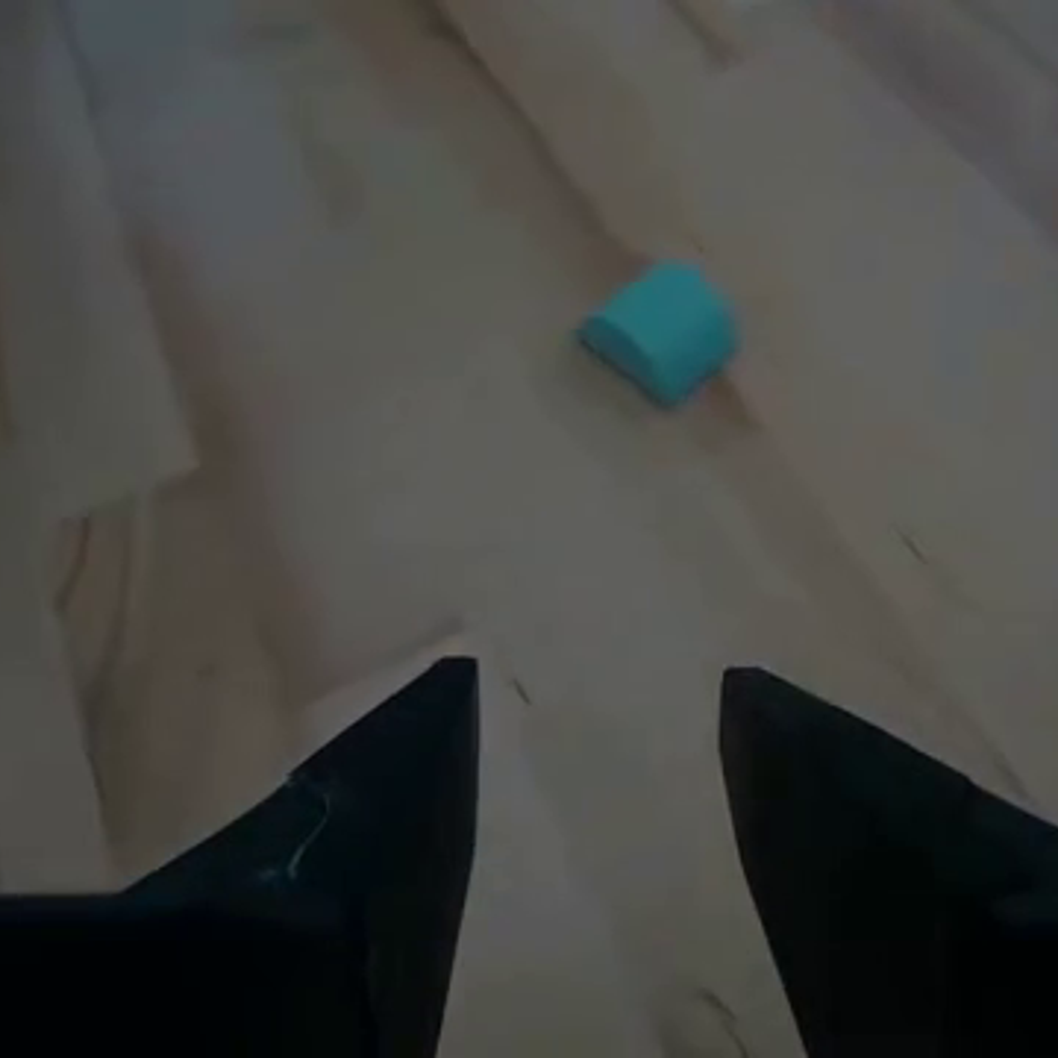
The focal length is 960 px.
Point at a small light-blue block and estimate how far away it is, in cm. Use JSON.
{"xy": [659, 333], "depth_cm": 25.4}
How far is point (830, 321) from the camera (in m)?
0.272
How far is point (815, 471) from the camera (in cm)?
24.7
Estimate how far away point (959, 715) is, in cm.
21.2
